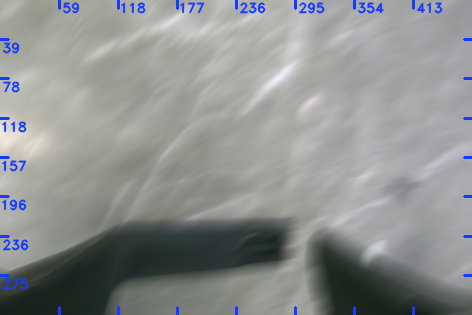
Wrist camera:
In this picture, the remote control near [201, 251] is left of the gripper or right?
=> Left
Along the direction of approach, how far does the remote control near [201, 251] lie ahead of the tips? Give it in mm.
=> Roughly 42 millimetres
